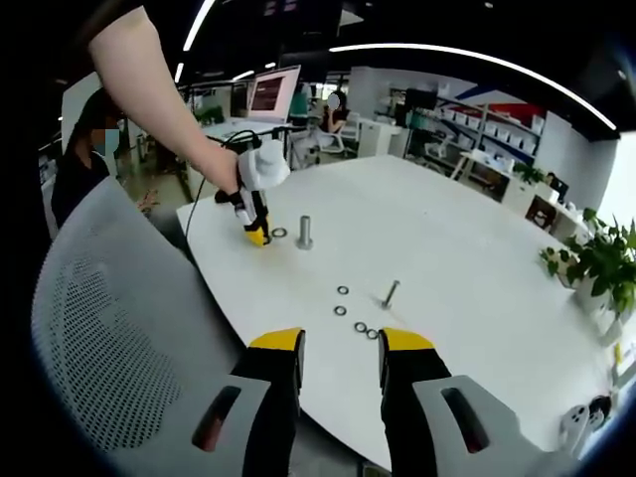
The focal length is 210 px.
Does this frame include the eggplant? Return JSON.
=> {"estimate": false}
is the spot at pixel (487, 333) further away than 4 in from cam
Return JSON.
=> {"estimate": true}
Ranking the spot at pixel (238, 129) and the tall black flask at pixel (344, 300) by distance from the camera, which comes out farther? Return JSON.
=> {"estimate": null}
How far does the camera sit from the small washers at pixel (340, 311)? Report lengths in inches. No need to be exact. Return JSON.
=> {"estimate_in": 12}
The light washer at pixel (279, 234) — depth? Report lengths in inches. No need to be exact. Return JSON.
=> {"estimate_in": 18}
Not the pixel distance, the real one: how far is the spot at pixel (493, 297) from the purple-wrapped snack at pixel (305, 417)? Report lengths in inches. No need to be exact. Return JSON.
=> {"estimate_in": null}
